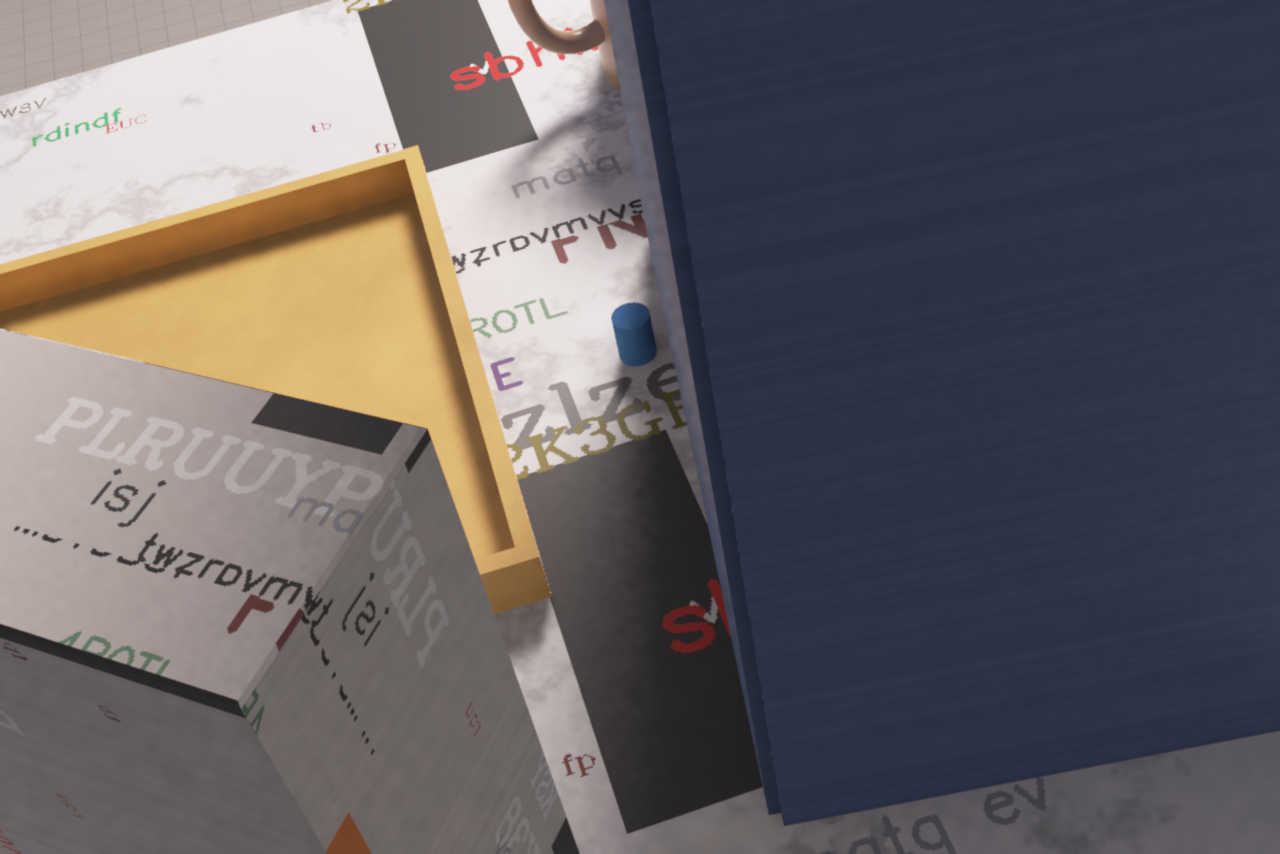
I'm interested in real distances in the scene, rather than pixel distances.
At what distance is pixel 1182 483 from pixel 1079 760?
0.373 feet

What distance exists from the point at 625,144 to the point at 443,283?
0.12 m

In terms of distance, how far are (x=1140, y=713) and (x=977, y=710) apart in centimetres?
4.7

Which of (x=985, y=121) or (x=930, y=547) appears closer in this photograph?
(x=985, y=121)

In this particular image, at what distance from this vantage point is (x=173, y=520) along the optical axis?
0.26 metres

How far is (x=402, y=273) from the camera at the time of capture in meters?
0.63

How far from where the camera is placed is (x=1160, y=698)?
421 millimetres

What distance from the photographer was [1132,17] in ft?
0.87

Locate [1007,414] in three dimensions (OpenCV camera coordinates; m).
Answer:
(0.077, -0.003, 0.333)

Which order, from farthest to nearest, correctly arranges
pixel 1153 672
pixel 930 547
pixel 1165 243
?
pixel 1153 672
pixel 930 547
pixel 1165 243

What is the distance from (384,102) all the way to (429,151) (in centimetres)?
4.8

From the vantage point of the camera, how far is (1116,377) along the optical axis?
329 millimetres

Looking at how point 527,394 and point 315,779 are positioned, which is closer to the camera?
point 315,779

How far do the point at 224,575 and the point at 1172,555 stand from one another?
22.8 centimetres

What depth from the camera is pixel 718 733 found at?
18.37 inches

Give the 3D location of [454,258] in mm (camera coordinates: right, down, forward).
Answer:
(-74, -67, 633)

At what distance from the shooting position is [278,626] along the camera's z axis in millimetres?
245

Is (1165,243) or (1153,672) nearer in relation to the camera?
(1165,243)

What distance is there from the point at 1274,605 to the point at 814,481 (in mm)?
137

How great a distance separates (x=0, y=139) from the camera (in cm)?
74.1

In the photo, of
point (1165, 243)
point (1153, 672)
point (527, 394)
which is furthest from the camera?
point (527, 394)

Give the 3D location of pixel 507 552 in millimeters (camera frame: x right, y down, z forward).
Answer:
(-42, 39, 498)

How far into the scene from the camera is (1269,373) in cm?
33.4
